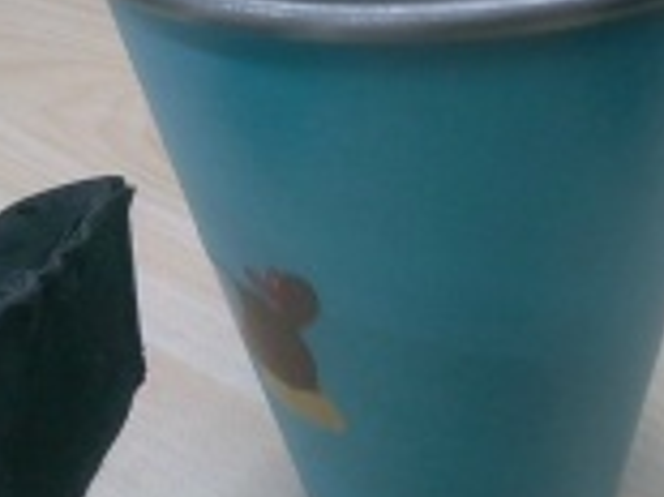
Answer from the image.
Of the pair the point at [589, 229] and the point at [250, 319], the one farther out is the point at [250, 319].
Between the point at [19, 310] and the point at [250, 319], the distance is 5.0 centimeters.
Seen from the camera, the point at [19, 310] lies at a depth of 7.6 centimeters.
